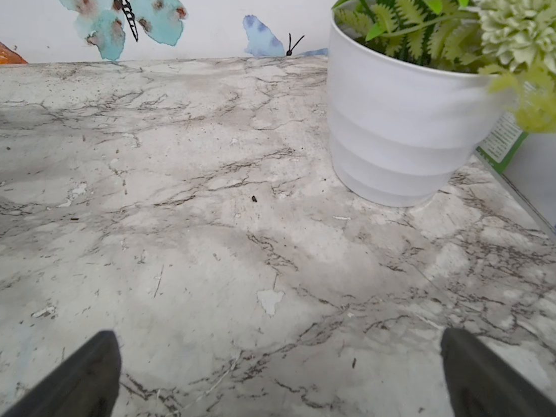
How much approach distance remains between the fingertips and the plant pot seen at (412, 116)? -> 0.122 m
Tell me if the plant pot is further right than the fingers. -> yes
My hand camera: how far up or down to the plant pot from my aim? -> 0.022 m up
